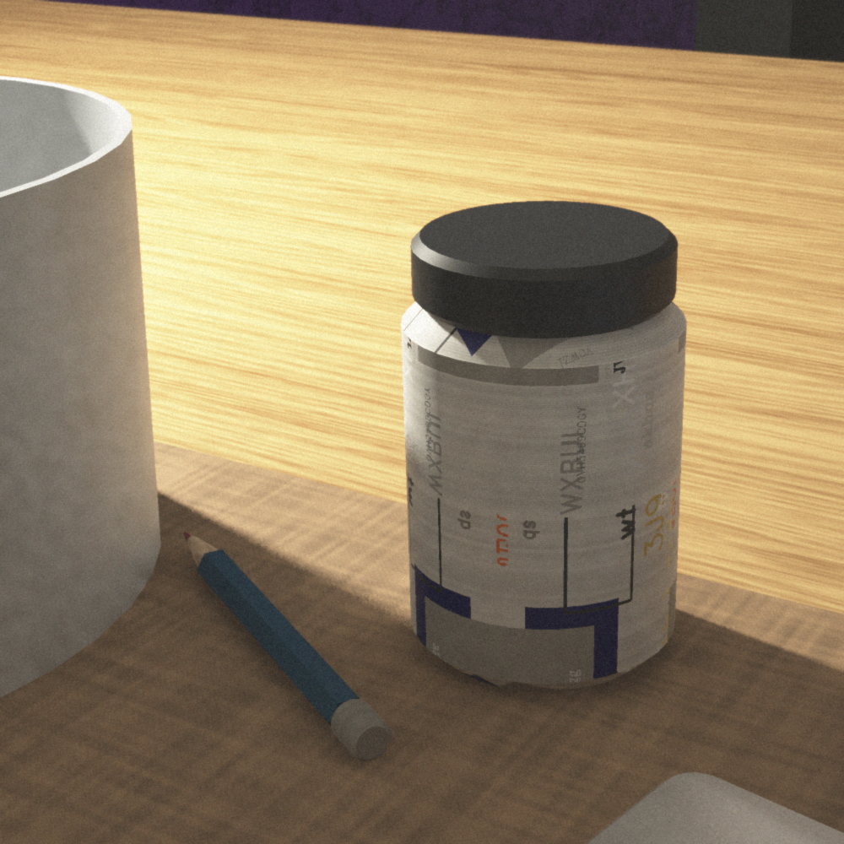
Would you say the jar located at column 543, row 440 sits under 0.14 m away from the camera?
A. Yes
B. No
B
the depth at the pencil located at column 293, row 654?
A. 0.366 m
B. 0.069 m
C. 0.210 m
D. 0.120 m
A
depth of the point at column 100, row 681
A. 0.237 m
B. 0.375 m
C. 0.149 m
B
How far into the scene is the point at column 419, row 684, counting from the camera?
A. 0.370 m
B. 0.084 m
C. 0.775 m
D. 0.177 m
A
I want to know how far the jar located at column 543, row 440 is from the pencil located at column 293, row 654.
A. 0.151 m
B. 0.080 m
B
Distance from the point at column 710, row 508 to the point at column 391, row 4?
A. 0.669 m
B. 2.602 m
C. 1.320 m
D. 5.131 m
B
